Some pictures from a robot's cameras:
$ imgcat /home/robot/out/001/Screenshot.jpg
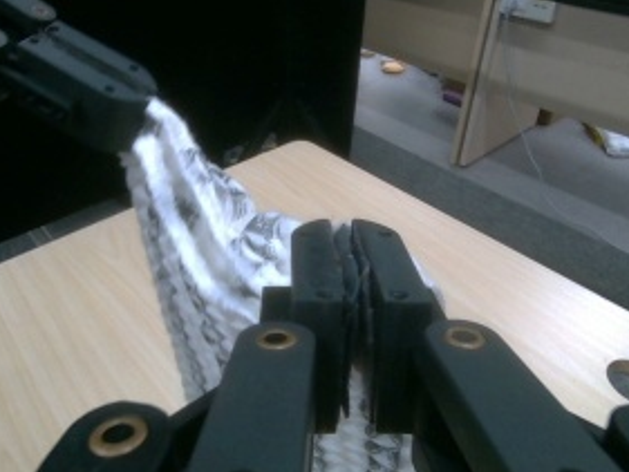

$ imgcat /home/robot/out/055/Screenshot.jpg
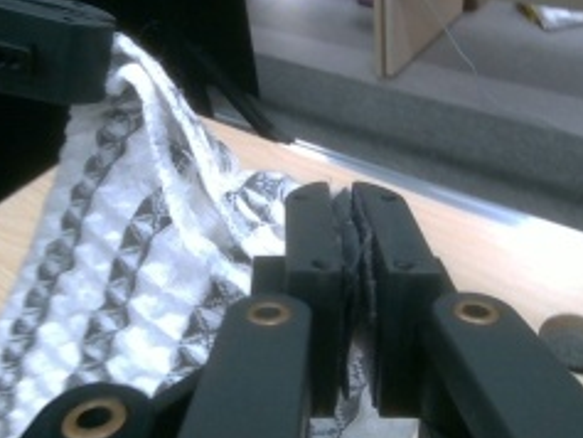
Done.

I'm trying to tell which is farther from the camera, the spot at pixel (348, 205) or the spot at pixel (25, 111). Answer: the spot at pixel (25, 111)
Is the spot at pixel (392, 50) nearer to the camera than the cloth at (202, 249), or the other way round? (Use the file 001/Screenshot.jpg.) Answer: the cloth at (202, 249)
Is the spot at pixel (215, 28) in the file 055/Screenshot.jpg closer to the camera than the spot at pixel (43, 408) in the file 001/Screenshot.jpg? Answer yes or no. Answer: no
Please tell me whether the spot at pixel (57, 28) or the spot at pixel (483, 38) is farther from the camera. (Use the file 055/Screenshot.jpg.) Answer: the spot at pixel (483, 38)
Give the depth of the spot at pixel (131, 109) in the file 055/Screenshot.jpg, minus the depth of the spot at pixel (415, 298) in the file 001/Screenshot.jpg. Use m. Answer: 0.080 meters
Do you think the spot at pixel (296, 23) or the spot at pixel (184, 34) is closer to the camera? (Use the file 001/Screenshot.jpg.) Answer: the spot at pixel (184, 34)
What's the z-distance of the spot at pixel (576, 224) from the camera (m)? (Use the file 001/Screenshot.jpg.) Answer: about 1.618 meters
